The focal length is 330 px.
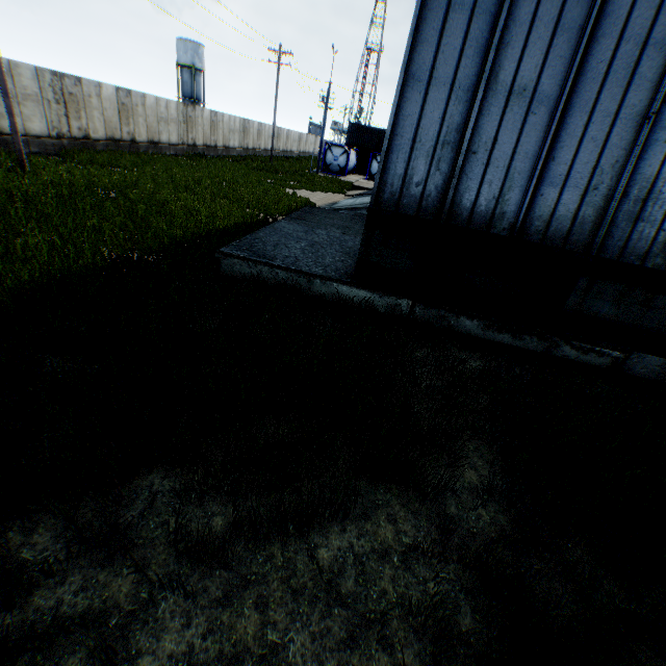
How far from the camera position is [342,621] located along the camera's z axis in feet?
8.46

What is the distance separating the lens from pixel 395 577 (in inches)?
115

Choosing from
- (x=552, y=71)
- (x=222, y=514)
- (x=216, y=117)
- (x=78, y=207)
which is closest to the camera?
(x=222, y=514)

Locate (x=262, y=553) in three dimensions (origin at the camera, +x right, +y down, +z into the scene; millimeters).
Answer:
(-611, 1916, 2898)

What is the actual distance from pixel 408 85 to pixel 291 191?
54.6 ft

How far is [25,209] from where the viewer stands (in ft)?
27.7

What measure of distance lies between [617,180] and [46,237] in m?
11.9

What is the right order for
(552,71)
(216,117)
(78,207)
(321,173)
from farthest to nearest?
(321,173) > (216,117) > (78,207) > (552,71)

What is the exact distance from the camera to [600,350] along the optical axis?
675cm

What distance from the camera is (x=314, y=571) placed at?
2.84 m

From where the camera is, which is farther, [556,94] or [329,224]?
[329,224]

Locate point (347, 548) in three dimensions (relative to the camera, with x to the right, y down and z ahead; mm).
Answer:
(129, 1980, 3053)

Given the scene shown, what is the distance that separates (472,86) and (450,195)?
6.04 feet

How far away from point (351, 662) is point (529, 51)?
857cm

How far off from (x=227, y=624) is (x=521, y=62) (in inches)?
339

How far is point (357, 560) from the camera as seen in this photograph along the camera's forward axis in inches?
117

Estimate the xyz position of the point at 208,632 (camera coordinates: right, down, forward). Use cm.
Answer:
(-89, 215, 239)

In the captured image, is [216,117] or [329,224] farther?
[216,117]

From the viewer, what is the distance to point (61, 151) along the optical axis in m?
17.1

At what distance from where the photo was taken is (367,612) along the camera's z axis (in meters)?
2.66

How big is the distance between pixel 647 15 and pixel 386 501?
27.8 ft

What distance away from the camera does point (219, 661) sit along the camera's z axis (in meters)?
2.27

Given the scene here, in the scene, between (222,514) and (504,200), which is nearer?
(222,514)
